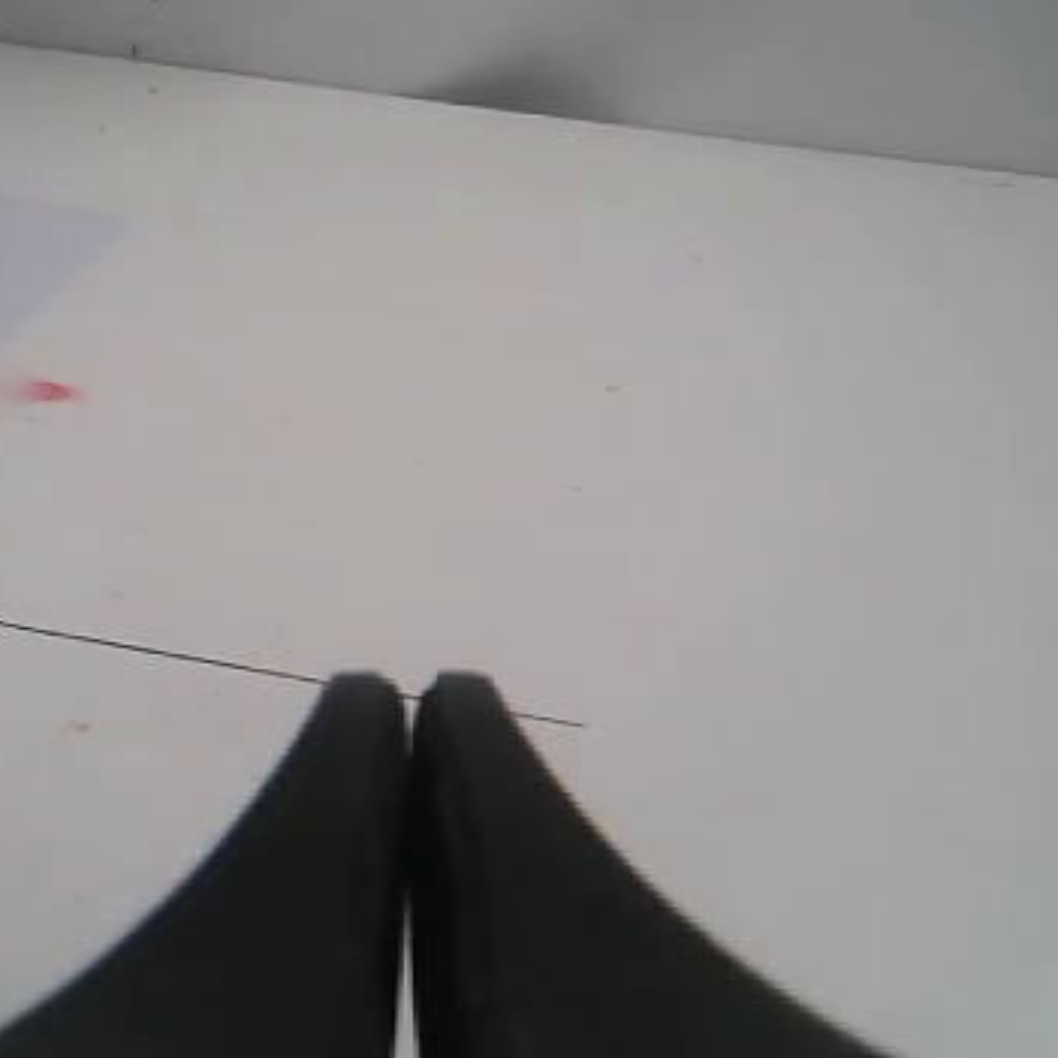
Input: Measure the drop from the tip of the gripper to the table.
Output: About 17.7 centimetres.
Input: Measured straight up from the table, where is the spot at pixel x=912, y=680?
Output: About 0.0 centimetres.
